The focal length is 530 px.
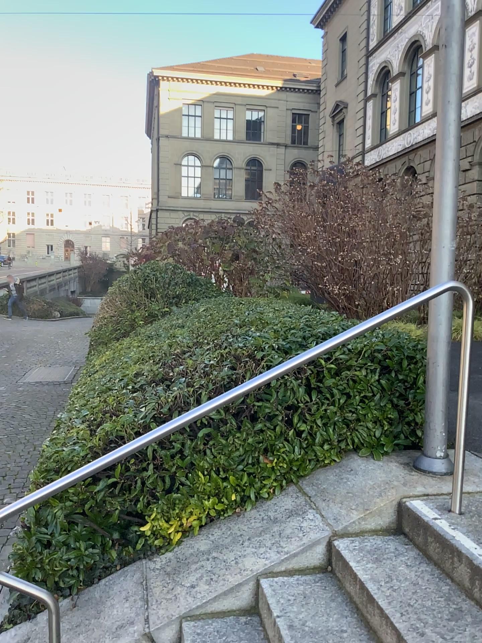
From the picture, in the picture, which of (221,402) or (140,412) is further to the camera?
(140,412)

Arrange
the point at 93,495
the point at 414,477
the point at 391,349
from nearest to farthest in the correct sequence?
the point at 414,477 → the point at 93,495 → the point at 391,349

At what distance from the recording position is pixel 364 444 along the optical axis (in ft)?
9.83

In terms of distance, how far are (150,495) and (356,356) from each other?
1.43 m

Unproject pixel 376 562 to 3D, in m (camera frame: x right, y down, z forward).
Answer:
(0.54, 0.98, 2.11)

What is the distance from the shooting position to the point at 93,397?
368 cm

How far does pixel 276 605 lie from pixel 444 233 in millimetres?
1868

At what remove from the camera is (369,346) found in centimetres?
313

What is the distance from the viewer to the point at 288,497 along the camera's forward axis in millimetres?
2781

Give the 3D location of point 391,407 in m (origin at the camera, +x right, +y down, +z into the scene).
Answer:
(0.90, 0.55, 3.15)

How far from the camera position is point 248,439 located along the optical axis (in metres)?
2.88

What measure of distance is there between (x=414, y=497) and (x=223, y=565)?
0.93 meters

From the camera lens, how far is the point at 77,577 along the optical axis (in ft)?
9.10

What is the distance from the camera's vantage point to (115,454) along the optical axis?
6.64 feet

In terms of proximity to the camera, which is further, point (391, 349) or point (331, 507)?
point (391, 349)

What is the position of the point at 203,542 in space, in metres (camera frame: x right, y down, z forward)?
(-0.19, 1.16, 2.70)

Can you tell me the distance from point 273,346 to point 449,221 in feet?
4.37

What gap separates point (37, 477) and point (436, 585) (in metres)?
2.06

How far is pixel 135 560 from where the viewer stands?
2.90 m

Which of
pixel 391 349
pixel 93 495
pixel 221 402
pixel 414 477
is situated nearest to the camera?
pixel 221 402

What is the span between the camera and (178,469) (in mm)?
2883

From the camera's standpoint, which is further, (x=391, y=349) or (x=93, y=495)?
(x=391, y=349)

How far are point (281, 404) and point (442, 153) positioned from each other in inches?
60.5
